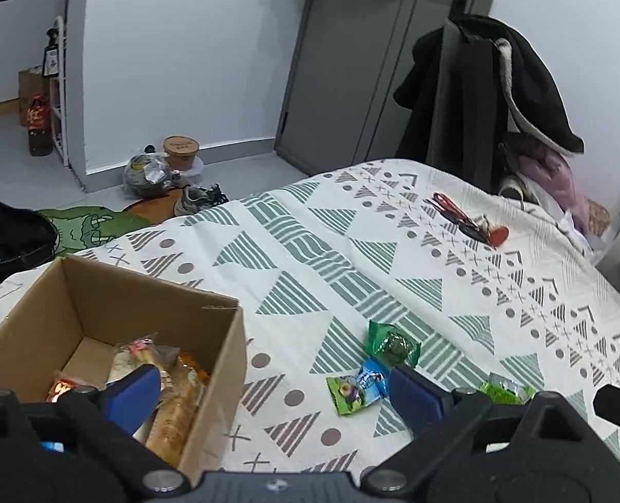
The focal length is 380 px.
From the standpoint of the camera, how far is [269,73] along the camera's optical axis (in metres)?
1.544

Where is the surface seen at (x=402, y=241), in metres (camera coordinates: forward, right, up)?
(0.547, 0.135, 0.016)

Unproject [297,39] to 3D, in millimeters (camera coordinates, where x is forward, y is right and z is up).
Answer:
(1520, -35, 950)

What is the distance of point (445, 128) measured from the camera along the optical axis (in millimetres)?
818

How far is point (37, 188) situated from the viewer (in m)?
1.189

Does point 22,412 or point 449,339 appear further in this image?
point 449,339

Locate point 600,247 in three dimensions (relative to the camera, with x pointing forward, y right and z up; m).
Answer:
(0.829, 0.805, 0.028)

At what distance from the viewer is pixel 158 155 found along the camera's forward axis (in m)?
1.257

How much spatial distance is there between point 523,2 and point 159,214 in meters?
1.393

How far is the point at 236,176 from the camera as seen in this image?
1572 mm

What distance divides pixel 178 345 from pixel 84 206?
1.153 m

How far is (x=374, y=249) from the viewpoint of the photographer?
520 millimetres

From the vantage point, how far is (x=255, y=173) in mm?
1633

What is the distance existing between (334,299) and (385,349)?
0.307 ft

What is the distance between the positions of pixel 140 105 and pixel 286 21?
0.715 meters

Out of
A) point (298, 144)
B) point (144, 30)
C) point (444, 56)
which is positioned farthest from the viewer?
point (298, 144)

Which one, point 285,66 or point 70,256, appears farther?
point 285,66

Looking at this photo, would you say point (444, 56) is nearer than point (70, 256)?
No

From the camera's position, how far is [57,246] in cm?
96.5

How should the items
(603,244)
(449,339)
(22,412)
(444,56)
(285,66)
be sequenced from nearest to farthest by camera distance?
1. (22,412)
2. (449,339)
3. (444,56)
4. (603,244)
5. (285,66)

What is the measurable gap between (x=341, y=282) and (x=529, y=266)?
1.231ft

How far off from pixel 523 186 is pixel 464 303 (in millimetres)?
528

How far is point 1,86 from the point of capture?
1.564 metres
